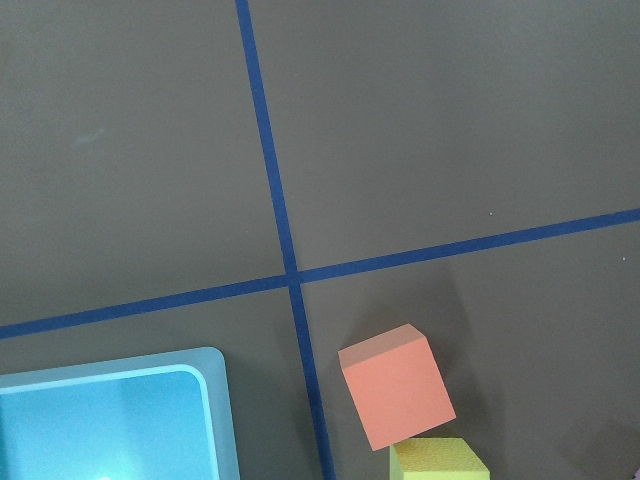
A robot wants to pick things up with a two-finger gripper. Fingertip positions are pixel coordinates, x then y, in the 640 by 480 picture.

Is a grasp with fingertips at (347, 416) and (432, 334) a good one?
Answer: Yes

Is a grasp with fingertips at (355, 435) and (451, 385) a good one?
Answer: Yes

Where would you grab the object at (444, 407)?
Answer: [[339, 401], [443, 361]]

